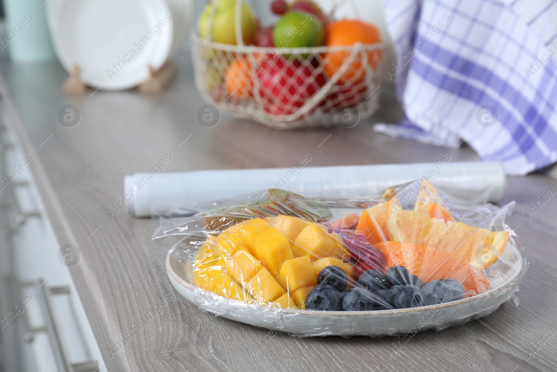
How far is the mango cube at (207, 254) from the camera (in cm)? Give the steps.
Edge pixels: (211, 236), (211, 266)
Actual span ≈ 2.4 cm
Span in pixels = 266 - 236 = 30 px
Focal length ≈ 490 px
Distance = focal length * actual span / span in pixels = 490 * 2.4 / 30 = 39.2 cm
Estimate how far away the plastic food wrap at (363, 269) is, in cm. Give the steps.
Edge pixels: (169, 276), (521, 248)
Actual span ≈ 25.8 cm
Span in pixels = sqrt((521 - 169)^2 + (276 - 248)^2) = 353 px
Distance = focal length * actual span / span in pixels = 490 * 25.8 / 353 = 35.8 cm
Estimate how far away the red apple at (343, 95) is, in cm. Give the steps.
Edge pixels: (320, 102), (364, 97)
Actual span ≈ 8.9 cm
Span in pixels = sqrt((364 - 320)^2 + (102 - 97)^2) = 44 px
Distance = focal length * actual span / span in pixels = 490 * 8.9 / 44 = 99.1 cm
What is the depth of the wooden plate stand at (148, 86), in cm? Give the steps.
Edge pixels: (65, 80), (175, 76)
Actual span ≈ 31.2 cm
Span in pixels = sqrt((175 - 65)^2 + (80 - 76)^2) = 110 px
Distance = focal length * actual span / span in pixels = 490 * 31.2 / 110 = 139.0 cm
